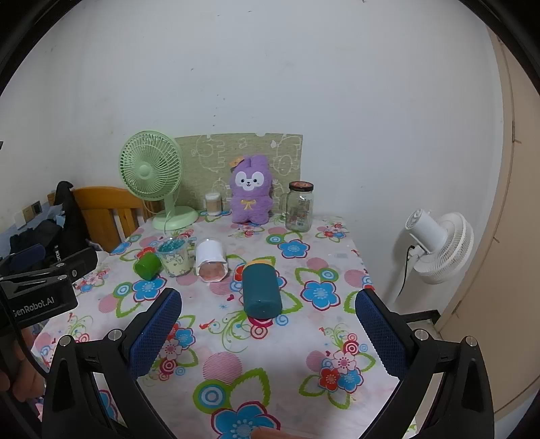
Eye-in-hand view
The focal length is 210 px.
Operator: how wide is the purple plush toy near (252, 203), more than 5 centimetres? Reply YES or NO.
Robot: YES
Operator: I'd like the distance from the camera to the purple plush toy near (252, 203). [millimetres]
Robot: It's 649 millimetres away.
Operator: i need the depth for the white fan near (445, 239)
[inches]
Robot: About 21.2 inches.
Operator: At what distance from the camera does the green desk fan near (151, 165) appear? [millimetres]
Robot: 499 millimetres, roughly.
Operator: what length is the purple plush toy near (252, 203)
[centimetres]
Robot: 22.2 centimetres or so.
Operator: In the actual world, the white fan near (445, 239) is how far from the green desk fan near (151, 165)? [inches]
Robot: I'd say 38.7 inches.
